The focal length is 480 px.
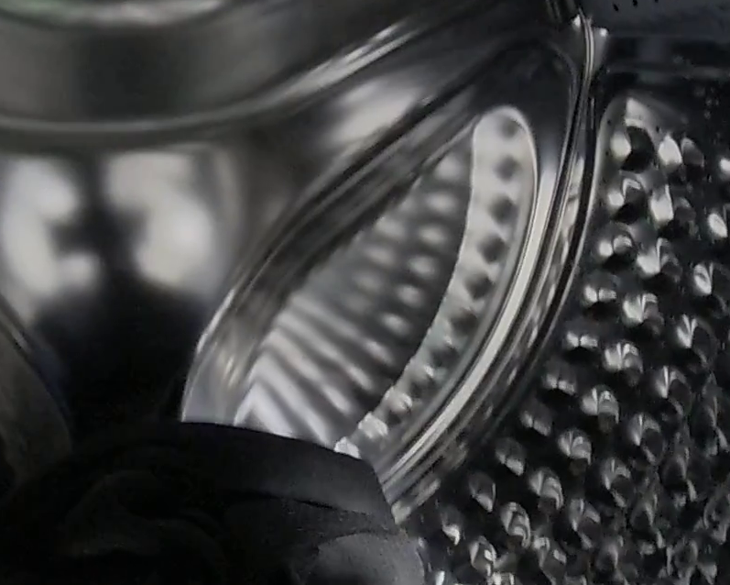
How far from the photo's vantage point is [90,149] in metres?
0.127

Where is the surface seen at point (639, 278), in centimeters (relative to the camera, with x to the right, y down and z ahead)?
(15.0, -0.8, 25.5)

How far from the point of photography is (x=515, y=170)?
257 millimetres

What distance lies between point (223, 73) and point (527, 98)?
164mm

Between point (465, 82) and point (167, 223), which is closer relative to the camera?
point (167, 223)

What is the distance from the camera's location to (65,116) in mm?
120

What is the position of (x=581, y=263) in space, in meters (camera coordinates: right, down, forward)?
(0.127, -0.017, 0.281)

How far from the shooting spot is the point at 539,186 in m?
0.266

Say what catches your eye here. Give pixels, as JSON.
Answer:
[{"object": "drum", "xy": [729, 335]}]

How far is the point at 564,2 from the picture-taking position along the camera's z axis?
22.1cm

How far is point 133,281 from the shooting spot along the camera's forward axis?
0.476ft

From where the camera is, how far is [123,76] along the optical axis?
12.4 centimetres

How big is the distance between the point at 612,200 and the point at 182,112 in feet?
0.765

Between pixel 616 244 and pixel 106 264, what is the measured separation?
0.260 meters

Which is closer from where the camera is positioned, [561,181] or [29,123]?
[29,123]

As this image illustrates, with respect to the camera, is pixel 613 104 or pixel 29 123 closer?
pixel 29 123

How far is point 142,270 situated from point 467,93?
16.0 centimetres

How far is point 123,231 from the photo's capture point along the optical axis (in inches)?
5.49
